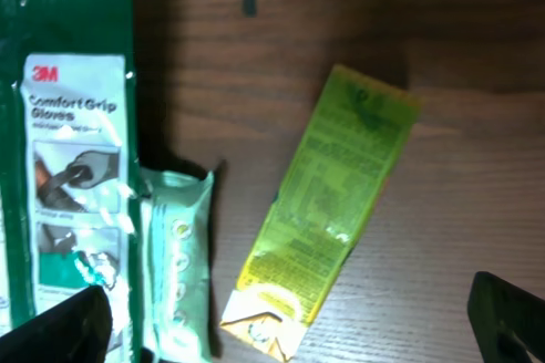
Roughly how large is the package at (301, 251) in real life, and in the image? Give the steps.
Physical span ≈ 13.3 cm
Edges: (258, 349), (379, 82)
Apparent span = √((379 − 258)² + (349 − 82)²) = 293 px
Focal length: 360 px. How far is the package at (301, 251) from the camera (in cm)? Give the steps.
Distance = focal length × physical span / apparent span = 360 × 13.3 / 293 = 16.3 cm
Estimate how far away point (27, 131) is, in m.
0.200
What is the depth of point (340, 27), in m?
0.199
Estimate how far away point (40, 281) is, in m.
0.215
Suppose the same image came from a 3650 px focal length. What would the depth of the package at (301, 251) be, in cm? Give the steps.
Distance = focal length × physical span / apparent span = 3650 × 13.3 / 293 = 165.7 cm
